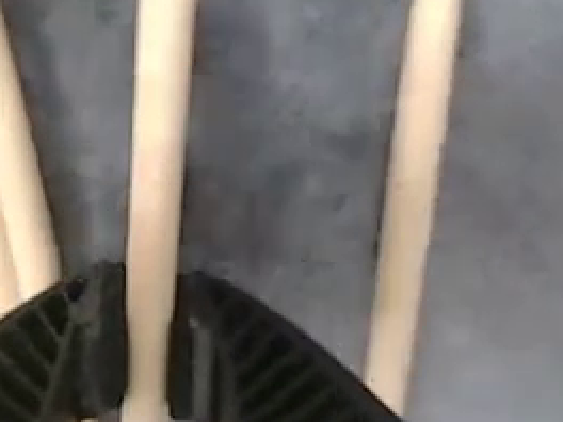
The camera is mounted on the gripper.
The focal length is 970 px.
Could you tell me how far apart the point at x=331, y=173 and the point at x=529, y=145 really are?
2.5 centimeters

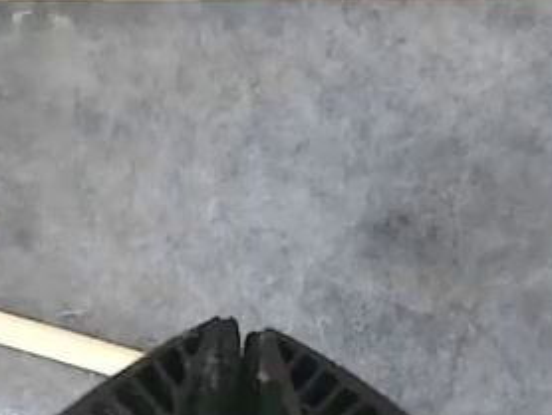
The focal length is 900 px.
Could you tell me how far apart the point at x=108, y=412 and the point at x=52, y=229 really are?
7.2 centimeters

